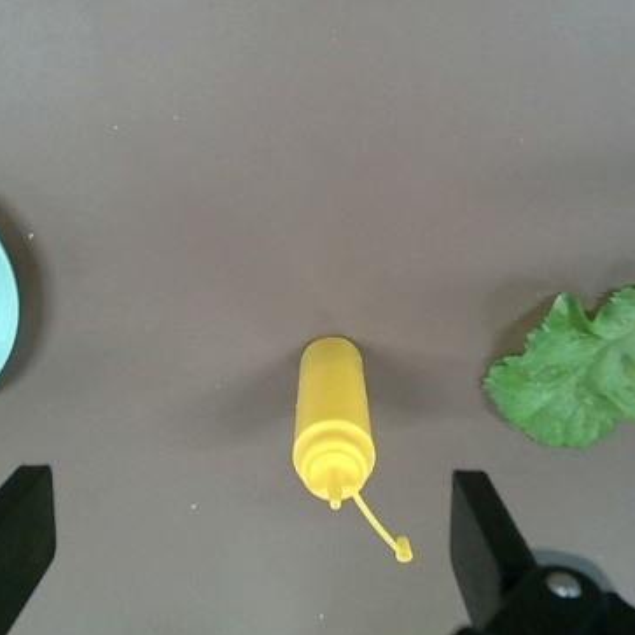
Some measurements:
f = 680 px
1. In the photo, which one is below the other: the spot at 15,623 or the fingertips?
The spot at 15,623
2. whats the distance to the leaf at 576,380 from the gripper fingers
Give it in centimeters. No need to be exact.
41 cm
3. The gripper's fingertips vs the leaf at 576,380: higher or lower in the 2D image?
Lower
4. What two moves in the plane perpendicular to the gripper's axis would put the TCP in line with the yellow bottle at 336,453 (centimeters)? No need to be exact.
Right 3 cm and down 8 cm
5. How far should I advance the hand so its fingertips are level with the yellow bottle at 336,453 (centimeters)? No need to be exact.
20 cm
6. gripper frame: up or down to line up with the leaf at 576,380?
Down
